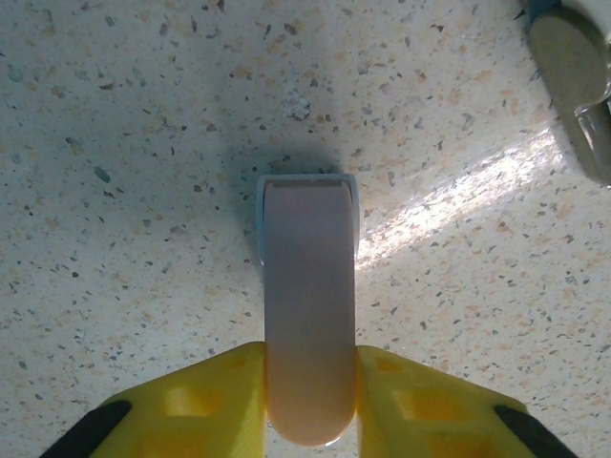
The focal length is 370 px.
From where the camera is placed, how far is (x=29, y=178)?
0.378 ft

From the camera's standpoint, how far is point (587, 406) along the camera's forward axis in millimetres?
165

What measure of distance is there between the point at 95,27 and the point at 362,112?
0.075m

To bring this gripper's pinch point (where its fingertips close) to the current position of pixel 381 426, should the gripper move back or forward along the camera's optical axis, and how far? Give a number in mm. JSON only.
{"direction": "back", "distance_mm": 34}

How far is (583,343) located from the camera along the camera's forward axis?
149mm

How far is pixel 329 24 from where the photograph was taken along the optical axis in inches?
3.85

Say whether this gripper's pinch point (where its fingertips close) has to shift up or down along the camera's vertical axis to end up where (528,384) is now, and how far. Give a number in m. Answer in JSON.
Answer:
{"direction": "down", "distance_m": 0.033}

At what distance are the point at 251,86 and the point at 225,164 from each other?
25 mm

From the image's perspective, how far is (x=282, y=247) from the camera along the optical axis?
92 mm

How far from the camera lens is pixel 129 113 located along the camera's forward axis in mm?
107

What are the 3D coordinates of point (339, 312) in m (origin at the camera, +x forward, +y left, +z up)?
(0.092, -0.008, -0.021)

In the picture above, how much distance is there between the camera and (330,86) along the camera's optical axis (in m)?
0.105

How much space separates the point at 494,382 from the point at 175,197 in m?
0.149

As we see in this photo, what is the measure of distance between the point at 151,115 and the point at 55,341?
101 mm

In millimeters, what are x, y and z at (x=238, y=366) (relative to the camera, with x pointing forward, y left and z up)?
(78, 14, -29)

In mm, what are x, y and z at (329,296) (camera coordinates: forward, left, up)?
(92, -6, -17)

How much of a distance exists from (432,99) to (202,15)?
0.067 meters

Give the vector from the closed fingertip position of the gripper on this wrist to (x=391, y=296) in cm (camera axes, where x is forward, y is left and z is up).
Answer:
(4.4, -3.1, 0.9)

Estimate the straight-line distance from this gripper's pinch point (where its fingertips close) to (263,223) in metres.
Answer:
0.038

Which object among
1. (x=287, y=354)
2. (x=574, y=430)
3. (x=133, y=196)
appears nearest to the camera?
(x=287, y=354)

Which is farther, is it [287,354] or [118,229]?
[118,229]

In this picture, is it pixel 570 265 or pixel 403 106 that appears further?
pixel 570 265

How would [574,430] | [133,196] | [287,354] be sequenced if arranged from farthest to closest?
[574,430] → [133,196] → [287,354]

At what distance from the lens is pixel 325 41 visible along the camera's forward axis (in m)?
0.100

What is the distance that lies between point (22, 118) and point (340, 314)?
0.350 ft

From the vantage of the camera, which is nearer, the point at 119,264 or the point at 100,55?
the point at 100,55

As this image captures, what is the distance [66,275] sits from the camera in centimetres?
13.1
